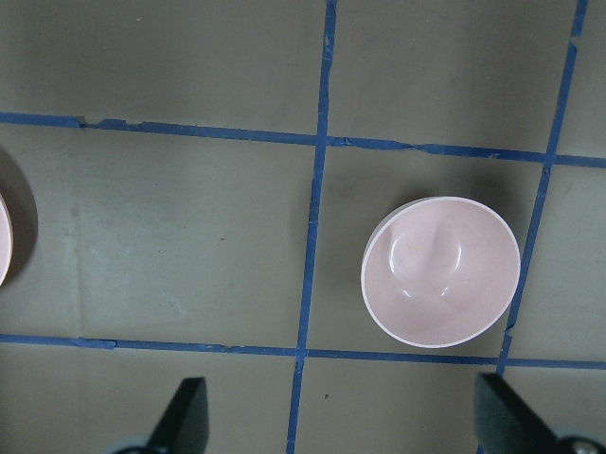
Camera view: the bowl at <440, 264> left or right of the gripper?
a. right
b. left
a. right
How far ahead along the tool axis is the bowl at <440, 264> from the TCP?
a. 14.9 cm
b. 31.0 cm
b. 31.0 cm
